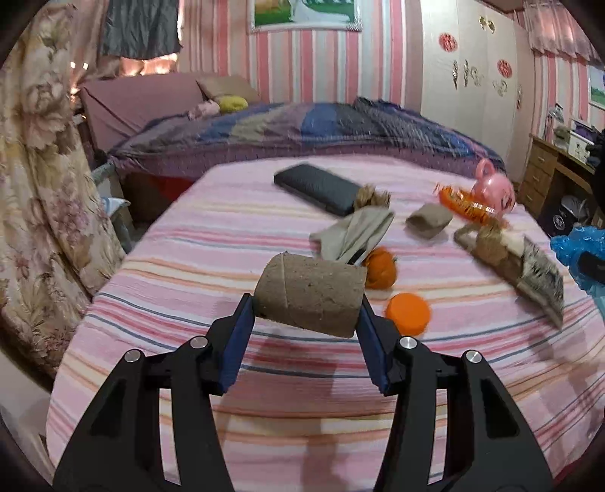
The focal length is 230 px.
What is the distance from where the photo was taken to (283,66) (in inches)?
85.81

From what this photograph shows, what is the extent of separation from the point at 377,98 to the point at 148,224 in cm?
263.2

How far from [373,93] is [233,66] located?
1.727 meters

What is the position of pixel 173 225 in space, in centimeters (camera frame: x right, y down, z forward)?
(-17.8, -2.1, 28.8)

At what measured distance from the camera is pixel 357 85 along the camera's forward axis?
87.56 inches

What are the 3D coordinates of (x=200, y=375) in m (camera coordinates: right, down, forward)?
(-0.032, 0.043, 0.060)

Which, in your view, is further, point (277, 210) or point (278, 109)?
point (278, 109)

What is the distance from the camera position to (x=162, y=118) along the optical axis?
1.282 metres

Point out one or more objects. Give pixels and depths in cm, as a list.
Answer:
- beige cloth (352, 233): 22.1 cm
- pink striped bed (189, 265): 23.1 cm
- brown cardboard tube (310, 293): 11.0 cm

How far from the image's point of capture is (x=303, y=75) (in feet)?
7.318

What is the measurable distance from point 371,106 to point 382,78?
78.8cm

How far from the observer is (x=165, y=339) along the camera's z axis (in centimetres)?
15.6

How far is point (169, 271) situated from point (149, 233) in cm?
10.4

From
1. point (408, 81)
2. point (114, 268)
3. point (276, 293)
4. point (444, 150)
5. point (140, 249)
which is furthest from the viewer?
point (408, 81)

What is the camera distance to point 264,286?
116 millimetres

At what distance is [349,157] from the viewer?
0.450m

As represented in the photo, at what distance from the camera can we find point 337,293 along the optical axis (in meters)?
0.109

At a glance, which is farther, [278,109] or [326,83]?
[326,83]
